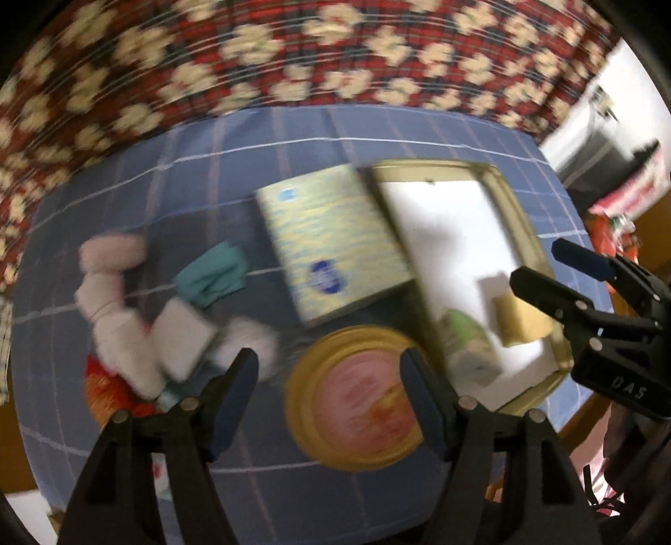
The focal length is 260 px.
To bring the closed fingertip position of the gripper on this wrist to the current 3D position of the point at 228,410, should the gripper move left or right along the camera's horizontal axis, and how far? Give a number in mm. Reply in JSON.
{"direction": "left", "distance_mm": 35}

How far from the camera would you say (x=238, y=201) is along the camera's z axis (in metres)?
0.266

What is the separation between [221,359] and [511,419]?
0.203 metres

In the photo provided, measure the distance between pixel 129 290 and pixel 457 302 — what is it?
352 mm

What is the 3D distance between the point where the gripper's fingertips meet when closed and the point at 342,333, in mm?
61

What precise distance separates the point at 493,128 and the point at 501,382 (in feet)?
1.688

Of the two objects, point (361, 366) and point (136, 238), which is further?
point (136, 238)

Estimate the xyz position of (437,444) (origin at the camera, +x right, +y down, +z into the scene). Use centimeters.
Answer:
(3.5, 5.1, 6.5)

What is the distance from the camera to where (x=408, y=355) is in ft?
0.337

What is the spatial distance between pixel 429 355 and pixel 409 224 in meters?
0.144

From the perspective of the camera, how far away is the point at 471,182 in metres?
0.297

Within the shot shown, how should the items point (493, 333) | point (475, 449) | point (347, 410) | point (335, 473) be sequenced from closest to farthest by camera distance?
point (475, 449) < point (347, 410) < point (335, 473) < point (493, 333)

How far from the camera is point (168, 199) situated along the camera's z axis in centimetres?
25.8

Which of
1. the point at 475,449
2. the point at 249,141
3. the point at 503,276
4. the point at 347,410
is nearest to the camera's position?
the point at 475,449

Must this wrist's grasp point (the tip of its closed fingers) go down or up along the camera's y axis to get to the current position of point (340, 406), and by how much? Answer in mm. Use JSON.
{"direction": "down", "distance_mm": 47}

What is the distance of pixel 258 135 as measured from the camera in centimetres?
30.4

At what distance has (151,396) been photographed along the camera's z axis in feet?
0.559

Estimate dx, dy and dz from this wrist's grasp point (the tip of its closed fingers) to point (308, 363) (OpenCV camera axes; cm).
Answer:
(-1.4, 2.1, 4.7)

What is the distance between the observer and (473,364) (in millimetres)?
164

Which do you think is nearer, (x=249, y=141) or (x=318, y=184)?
(x=318, y=184)

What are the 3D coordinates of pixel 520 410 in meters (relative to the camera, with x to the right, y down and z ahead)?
(0.193, 0.124, 0.180)

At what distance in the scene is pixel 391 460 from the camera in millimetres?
149

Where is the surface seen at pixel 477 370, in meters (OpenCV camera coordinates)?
(0.115, 0.065, 0.165)

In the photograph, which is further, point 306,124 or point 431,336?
point 306,124

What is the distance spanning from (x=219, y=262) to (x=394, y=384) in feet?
0.595

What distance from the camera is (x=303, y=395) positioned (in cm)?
16.3

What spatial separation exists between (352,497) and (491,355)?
0.178 metres
